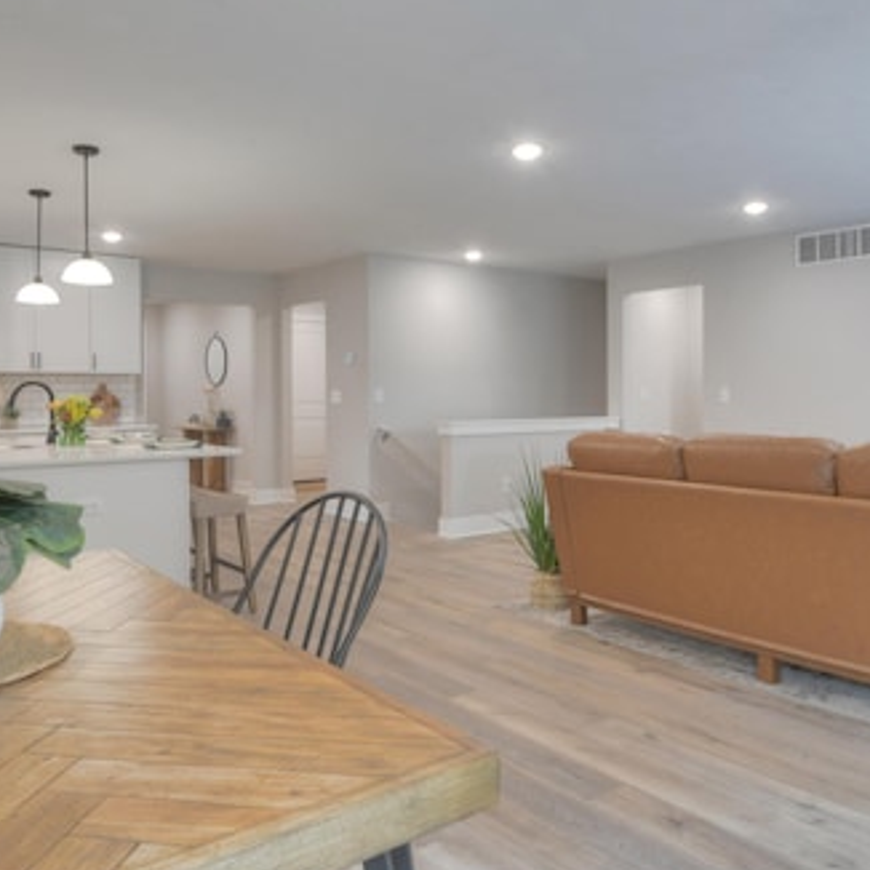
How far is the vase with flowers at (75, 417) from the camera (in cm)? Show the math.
Endpoints: (49, 412), (101, 412)
Actual span ≈ 27.1 cm
Apparent span = 101 - 49 = 52 px
Focal length ≈ 800 px
Depth = focal length * actual span / apparent span = 800 * 27.1 / 52 = 416.9 cm
